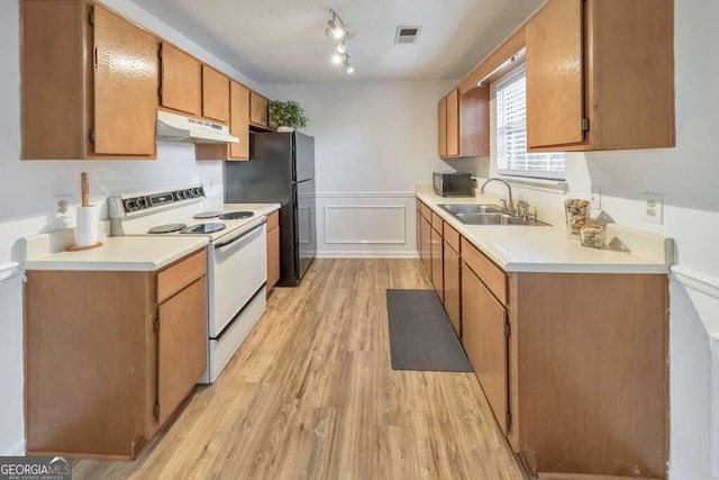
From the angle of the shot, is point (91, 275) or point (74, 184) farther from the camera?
point (74, 184)

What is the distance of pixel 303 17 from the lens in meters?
3.17

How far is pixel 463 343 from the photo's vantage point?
283 cm

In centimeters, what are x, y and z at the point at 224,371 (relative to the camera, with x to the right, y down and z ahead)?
(-84, 81, 267)

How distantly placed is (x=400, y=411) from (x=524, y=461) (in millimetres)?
647

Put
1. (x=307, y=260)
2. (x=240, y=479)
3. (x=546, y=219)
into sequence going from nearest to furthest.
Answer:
(x=240, y=479) → (x=546, y=219) → (x=307, y=260)

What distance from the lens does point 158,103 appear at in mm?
2508

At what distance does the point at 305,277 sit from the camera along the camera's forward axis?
4.96 m

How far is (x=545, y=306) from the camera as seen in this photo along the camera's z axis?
5.55 ft

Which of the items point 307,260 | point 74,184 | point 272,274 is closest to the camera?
point 74,184

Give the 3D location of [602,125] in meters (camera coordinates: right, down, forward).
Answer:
(0.93, -0.44, 1.66)

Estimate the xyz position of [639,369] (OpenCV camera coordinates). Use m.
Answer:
(1.08, 0.50, 1.66)

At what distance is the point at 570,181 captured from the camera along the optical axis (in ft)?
8.50

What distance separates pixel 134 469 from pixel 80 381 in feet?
1.43

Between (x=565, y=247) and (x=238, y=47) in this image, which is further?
(x=238, y=47)

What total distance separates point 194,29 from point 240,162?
4.50 ft

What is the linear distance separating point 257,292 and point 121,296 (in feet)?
5.76

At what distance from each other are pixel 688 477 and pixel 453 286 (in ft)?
5.64

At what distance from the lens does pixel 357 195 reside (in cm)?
585

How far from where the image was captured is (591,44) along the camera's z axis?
1652mm

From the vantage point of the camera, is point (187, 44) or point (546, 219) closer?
point (546, 219)

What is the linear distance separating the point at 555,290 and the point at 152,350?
5.56 ft

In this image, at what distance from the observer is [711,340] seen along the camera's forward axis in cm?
144
